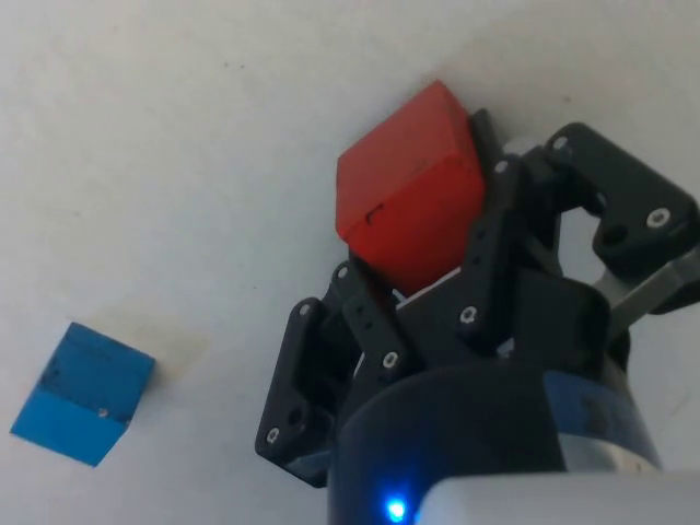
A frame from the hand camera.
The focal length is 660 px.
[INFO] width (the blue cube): 50mm.
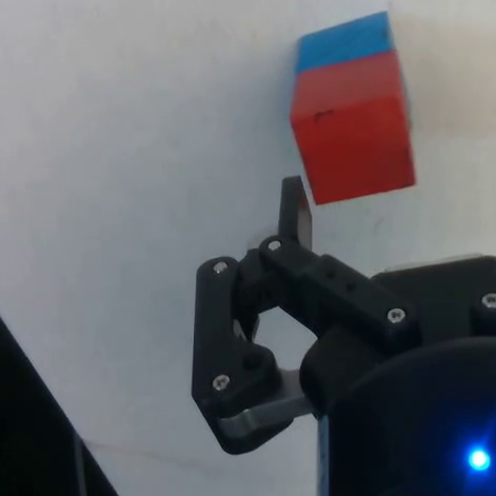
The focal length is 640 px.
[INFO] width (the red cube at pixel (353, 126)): 51mm.
